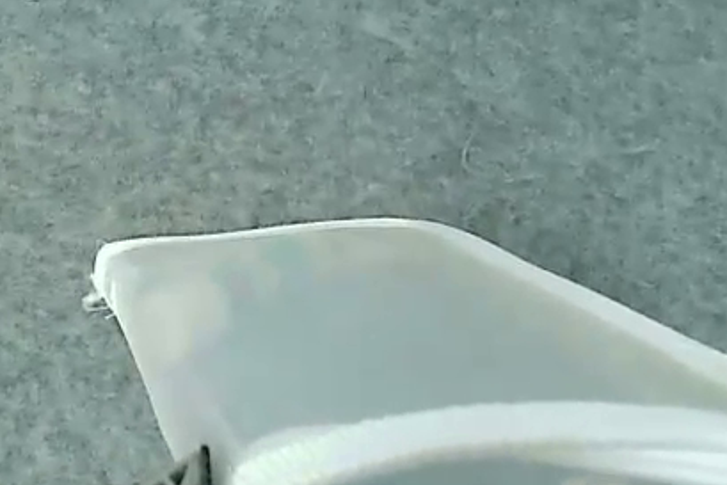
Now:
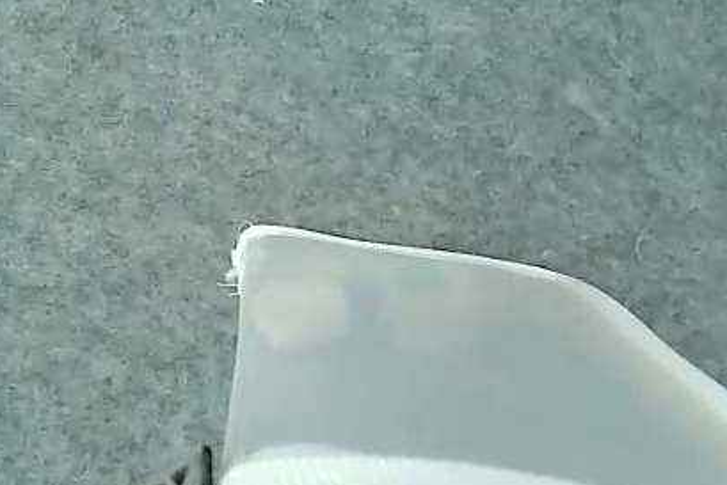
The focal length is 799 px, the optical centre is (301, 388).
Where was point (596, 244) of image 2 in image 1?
[423, 166]
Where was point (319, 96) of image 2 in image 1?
[115, 80]
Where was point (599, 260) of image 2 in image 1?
[430, 181]
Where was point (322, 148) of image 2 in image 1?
[128, 130]
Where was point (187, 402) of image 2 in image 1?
[42, 413]
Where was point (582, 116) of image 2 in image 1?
[384, 43]
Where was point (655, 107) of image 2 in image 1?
[455, 19]
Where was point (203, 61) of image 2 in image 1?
out of view
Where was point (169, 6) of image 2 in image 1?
out of view
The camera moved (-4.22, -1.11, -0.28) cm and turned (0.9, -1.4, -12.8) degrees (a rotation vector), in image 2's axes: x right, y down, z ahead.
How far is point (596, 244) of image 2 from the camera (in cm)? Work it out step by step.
Match in image 1: (423, 166)
Lens distortion: small
With the camera's turn undone = (423, 166) rotated by (-0.9, 1.4, 12.8) degrees = (487, 213)
Disparity in x = 487 - 596 = -109 px
Pixels from centre = 487 - 301 = 186 px
Depth = (focal length × move right - pixels from centre × move ahead) / disparity = (799 × (-4.22) - 186 × (-0.28)) / (-109) = (-3371.78 - (-52.08)) / (-109) = -3319.7 / (-109) = 30.5 cm
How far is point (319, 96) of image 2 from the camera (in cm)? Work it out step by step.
Match in image 1: (115, 80)
Lens distortion: small
With the camera's turn undone = (115, 80) rotated by (-0.9, 1.4, 12.8) degrees = (207, 65)
Disparity in x = 207 - 319 = -112 px
Pixels from centre = 207 - 301 = -94 px
Depth = (focal length × move right - pixels from centre × move ahead) / disparity = (799 × (-4.22) - (-94) × (-0.28)) / (-112) = (-3371.78 - 26.32) / (-112) = -3398.1 / (-112) = 30.3 cm
